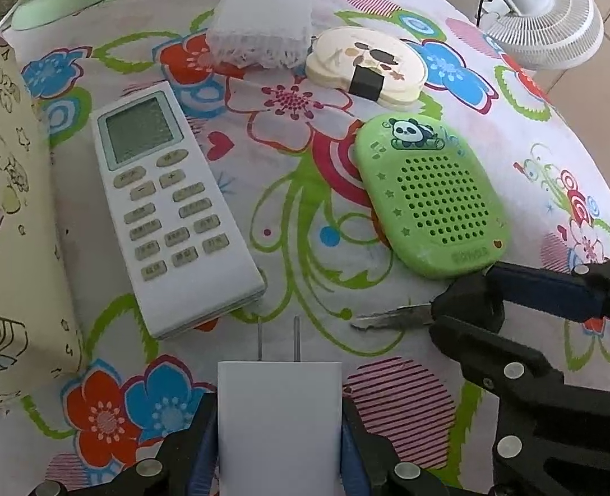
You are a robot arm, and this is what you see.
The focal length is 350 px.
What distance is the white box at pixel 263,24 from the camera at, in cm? 16.6
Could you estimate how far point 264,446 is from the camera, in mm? 89
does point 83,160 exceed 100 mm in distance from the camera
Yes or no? Yes
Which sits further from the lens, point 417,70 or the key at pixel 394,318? point 417,70
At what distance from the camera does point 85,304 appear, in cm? 12.3
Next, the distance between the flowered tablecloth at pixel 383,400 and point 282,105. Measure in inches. 6.0
